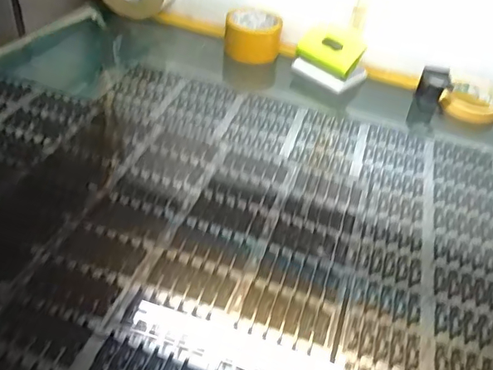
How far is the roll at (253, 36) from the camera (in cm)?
77.9
